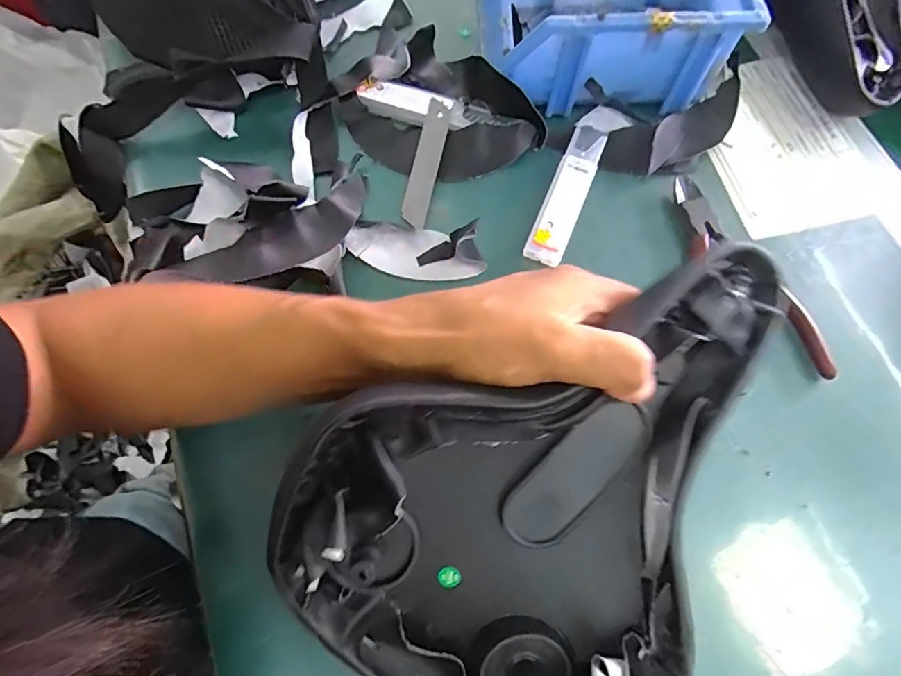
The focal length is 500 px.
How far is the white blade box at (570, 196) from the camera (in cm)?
34.8
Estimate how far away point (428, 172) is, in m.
0.359
